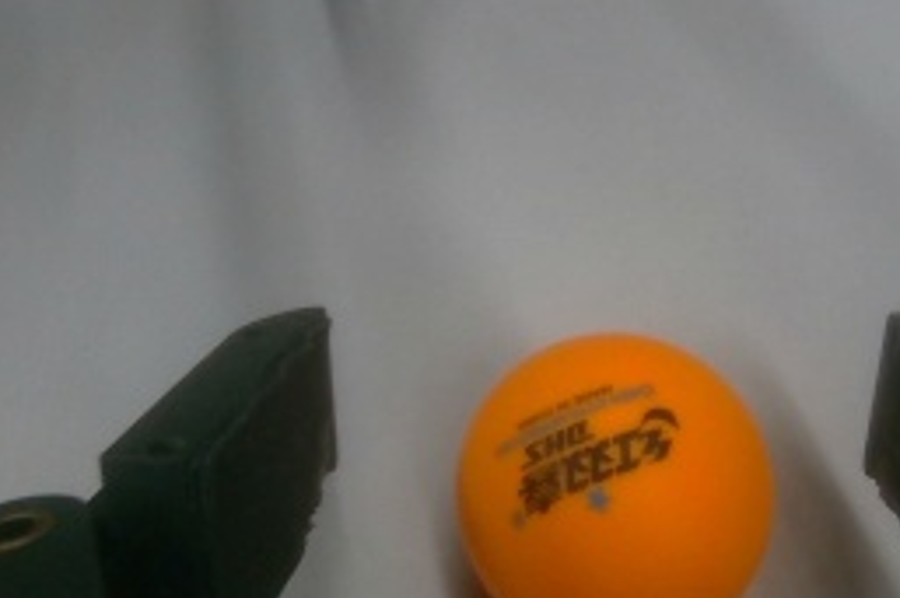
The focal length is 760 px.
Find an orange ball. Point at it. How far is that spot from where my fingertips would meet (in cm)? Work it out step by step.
Where the fingertips would meet: pixel (590, 359), depth ≈ 11.2 cm
Orange ball: pixel (618, 480), depth ≈ 7.8 cm
Forward = object depth - fingertip depth = 7.8 - 11.2 = -3.4 cm
Right of the fingertips ≈ 0.0 cm
Down from the fingertips ≈ 1.0 cm
Straight-line distance = √(forward² + right² + down²) = √((-3.4)² + 0.0² + 1.0²) = 3.5 cm
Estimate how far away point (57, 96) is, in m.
0.18
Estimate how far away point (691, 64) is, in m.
0.17
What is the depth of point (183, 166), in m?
0.17
